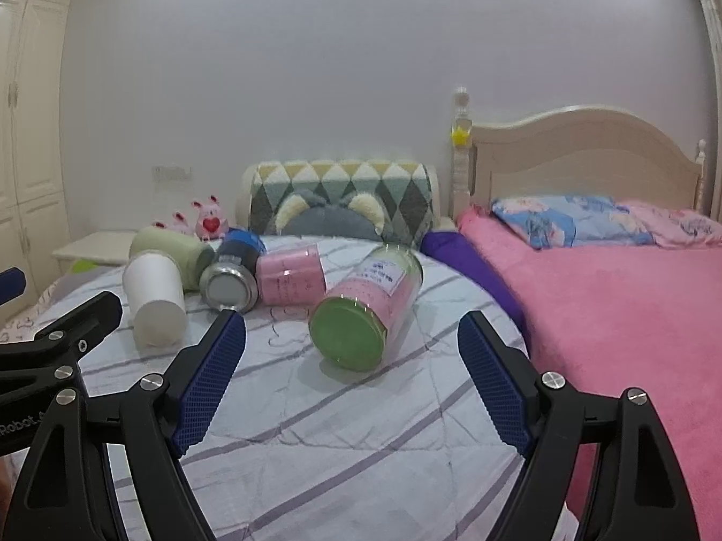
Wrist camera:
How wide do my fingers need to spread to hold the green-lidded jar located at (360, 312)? 5.9 cm
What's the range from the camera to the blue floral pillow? 96.4 cm
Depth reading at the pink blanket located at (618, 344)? 41.8 cm
